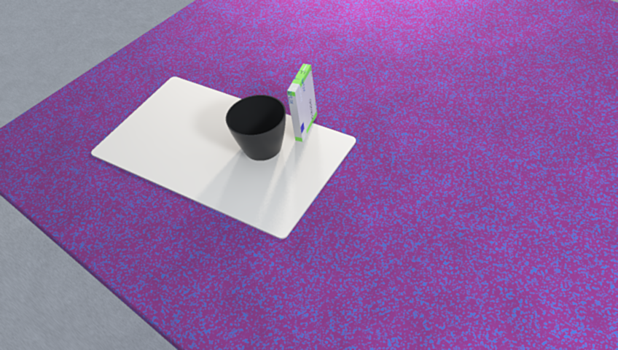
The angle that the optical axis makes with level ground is 48 deg.
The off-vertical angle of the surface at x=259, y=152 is 15 deg.
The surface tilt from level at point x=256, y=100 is 82 deg.
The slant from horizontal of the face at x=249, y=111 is 78 deg.
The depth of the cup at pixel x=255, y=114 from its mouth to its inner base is 7 cm.
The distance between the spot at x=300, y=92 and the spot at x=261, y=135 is 9 cm.
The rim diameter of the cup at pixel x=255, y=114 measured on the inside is 9 cm.
